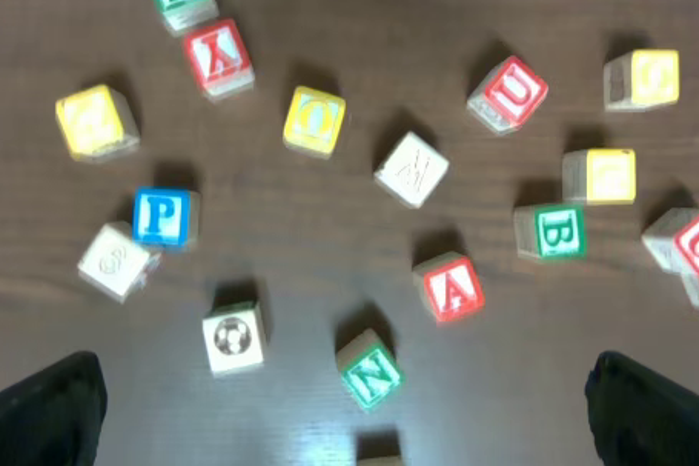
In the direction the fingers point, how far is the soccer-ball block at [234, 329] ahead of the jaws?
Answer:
15.0 cm
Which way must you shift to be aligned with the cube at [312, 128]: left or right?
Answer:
left
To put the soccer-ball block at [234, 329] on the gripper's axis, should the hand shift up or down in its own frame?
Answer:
down
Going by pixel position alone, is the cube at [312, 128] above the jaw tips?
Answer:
yes
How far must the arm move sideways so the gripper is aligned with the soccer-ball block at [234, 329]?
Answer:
left: 6.0 cm
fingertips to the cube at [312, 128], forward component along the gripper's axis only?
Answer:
20.3 cm
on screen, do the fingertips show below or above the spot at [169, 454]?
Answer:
above
